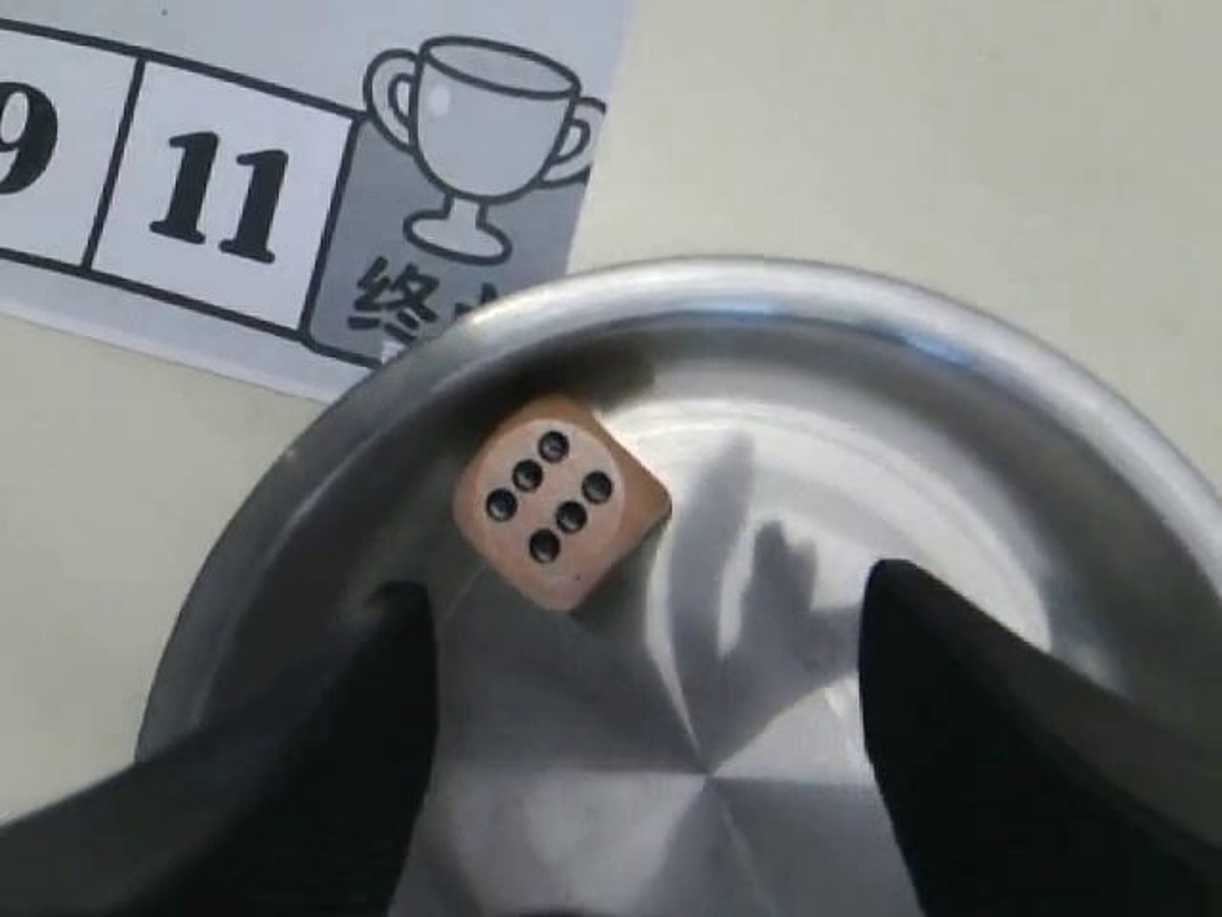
A grasp on the die requires a jaw opening of about 3 cm.
